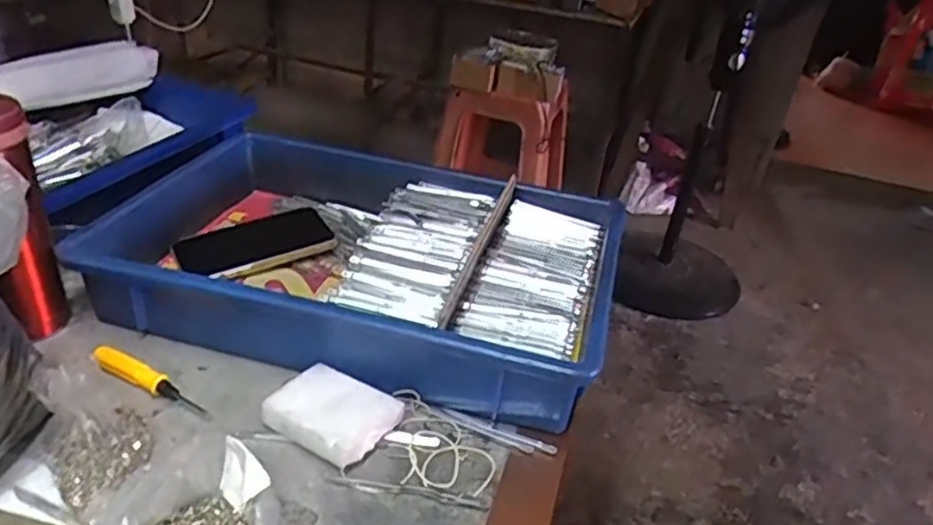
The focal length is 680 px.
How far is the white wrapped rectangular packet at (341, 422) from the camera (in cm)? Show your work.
Opposite edges: (273, 391), (373, 448)
Physical span parallel to the image plane ≈ 8.3 cm
Apparent span = √((373 − 273)² + (448 − 391)²) = 115 px
Depth = focal length × physical span ÷ apparent span = 680 × 8.3 ÷ 115 = 49.1 cm
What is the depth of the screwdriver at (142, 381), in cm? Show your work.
Opposite edges: (91, 352), (207, 412)
Physical span parallel to the image plane ≈ 9.9 cm
Apparent span = √((207 − 91)² + (412 − 352)²) = 131 px
Depth = focal length × physical span ÷ apparent span = 680 × 9.9 ÷ 131 = 51.4 cm
